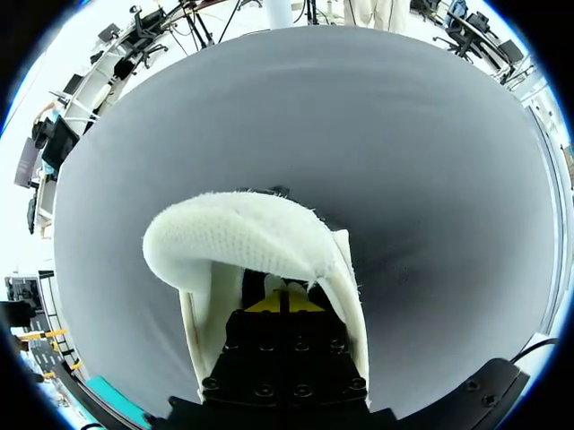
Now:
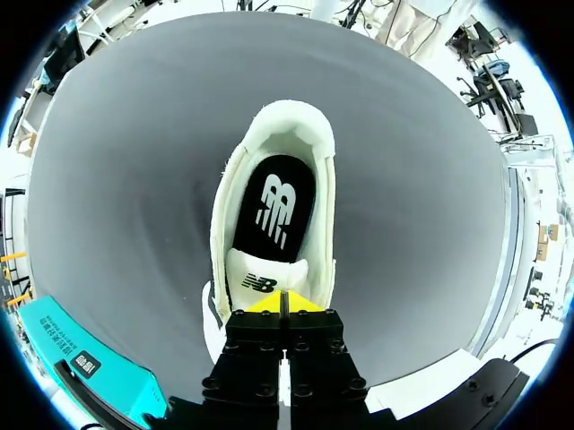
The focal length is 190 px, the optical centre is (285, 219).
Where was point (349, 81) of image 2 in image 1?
[338, 82]
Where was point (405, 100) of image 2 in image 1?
[413, 81]
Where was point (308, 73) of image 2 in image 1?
[284, 94]
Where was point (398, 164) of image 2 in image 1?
[441, 171]
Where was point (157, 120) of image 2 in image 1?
[136, 215]
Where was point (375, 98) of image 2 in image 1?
[379, 93]
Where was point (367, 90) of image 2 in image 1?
[365, 85]
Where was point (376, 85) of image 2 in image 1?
[372, 75]
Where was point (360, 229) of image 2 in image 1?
[416, 285]
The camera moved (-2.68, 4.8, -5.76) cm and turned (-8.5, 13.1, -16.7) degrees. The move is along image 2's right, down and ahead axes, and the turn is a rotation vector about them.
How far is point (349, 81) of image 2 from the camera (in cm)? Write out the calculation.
In image 1: (338, 82)
Lens distortion: too large to triangulate
Depth by eye ≈ 20.6 cm
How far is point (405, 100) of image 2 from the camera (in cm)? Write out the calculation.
In image 1: (413, 81)
Lens distortion: too large to triangulate
Depth by eye ≈ 21.8 cm
